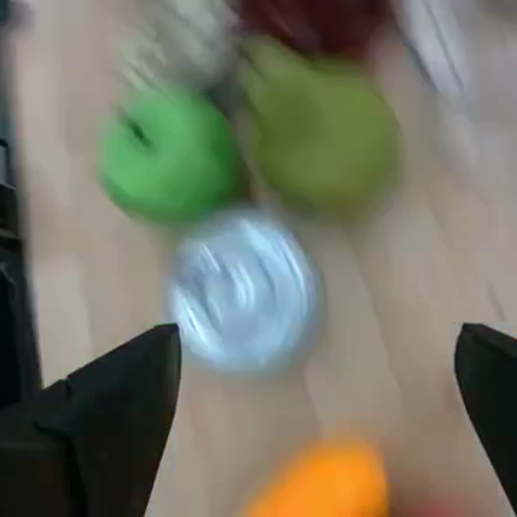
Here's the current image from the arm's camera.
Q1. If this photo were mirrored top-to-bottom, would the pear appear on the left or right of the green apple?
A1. right

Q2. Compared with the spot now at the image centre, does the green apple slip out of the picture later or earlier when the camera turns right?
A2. earlier

